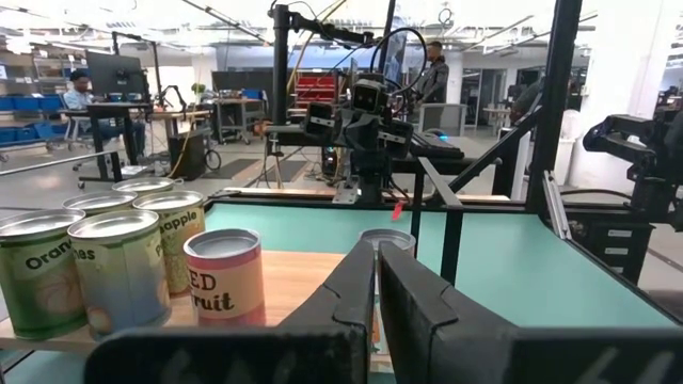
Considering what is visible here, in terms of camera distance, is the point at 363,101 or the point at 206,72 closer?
the point at 363,101

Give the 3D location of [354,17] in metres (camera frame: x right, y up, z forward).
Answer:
(0.133, 2.303, 4.457)

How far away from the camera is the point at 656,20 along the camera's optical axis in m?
3.520

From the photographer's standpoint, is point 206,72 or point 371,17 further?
point 206,72

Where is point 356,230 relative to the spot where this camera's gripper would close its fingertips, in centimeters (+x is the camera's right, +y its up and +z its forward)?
(1.4, -4.9, 55.2)

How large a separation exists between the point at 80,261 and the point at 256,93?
530.9cm

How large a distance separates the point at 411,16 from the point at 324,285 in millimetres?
5030

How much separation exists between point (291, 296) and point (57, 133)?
6.388m

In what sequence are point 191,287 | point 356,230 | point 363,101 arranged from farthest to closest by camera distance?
1. point 356,230
2. point 363,101
3. point 191,287

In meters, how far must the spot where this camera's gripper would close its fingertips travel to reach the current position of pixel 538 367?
0.074

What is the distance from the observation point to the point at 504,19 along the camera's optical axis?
14.244 feet

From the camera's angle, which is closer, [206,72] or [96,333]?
[96,333]

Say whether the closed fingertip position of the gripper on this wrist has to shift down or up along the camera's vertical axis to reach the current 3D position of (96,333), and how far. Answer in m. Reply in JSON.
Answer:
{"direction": "down", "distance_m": 0.103}

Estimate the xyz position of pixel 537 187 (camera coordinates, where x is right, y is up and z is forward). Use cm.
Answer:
(41.5, 1.7, 74.0)

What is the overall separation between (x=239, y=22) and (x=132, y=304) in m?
5.247

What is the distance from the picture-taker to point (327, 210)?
77.2 centimetres

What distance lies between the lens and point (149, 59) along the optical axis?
487.4 centimetres

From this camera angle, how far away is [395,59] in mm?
1252

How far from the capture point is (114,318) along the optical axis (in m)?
0.296

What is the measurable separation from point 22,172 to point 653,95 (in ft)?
24.712

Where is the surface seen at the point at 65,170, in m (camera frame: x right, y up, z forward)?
(-3.770, 0.340, 4.622)

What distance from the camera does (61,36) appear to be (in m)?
4.744

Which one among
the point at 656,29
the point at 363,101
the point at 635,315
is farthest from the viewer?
the point at 656,29

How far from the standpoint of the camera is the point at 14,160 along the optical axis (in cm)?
466.9

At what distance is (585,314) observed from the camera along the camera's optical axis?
1.354ft

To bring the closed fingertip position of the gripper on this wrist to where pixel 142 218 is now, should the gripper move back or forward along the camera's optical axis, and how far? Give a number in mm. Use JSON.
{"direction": "forward", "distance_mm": 209}

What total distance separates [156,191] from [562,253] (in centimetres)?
62.5
